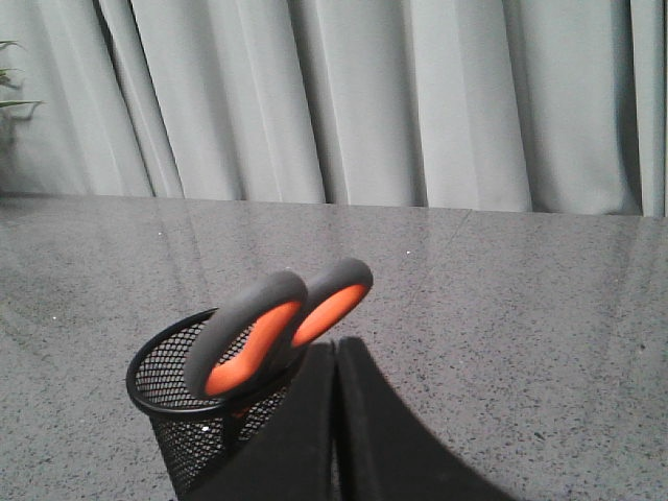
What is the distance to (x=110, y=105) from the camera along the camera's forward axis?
0.841 m

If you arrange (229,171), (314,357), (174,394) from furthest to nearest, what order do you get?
1. (229,171)
2. (174,394)
3. (314,357)

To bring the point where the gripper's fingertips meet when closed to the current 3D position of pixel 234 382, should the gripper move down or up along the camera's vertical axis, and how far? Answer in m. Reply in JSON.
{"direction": "down", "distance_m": 0.021}

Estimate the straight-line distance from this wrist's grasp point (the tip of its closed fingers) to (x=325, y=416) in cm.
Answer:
3.6

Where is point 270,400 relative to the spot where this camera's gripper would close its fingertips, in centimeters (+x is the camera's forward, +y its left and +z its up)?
(10.3, 3.0, -3.7)

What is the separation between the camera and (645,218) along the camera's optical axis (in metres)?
0.552

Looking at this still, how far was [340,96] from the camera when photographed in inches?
26.37

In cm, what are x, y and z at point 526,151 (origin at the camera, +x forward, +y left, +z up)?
(62.8, -23.0, 10.7)

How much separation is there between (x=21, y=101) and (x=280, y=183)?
559 mm

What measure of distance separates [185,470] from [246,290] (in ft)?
0.411

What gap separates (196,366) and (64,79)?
2.910ft

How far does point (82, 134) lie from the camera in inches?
35.91

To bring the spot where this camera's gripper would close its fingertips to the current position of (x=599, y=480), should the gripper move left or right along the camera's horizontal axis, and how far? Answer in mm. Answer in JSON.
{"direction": "right", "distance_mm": 135}

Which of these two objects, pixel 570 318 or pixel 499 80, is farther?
pixel 499 80

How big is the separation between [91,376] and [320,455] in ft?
1.339

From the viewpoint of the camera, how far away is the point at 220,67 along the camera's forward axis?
0.753 metres

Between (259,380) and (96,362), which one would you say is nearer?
(259,380)

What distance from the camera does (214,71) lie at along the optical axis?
0.758m

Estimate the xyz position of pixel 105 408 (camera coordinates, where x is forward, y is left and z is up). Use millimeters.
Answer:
(376, 169, -123)

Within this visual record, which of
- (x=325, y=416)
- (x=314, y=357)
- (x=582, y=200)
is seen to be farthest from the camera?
(x=582, y=200)

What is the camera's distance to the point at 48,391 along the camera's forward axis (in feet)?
1.331

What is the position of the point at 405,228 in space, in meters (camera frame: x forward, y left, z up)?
(0.621, -0.082, 0.014)

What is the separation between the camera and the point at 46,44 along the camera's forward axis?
0.864 m

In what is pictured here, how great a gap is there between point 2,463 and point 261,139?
1.734 feet

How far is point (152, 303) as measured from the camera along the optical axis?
52.8 centimetres

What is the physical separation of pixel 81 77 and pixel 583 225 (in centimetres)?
78.9

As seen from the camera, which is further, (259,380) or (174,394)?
(174,394)
